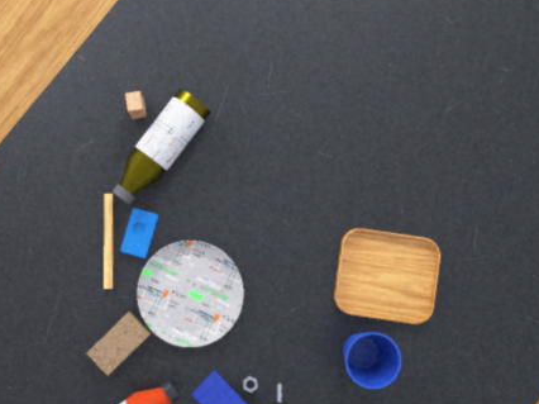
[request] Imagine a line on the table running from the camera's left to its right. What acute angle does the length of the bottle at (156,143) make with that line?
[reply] Approx. 53°
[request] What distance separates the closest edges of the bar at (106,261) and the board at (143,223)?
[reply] Approx. 11 millimetres
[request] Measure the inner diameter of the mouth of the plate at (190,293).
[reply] Approx. 147 millimetres
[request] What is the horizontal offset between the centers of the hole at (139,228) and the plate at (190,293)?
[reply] Approx. 117 millimetres
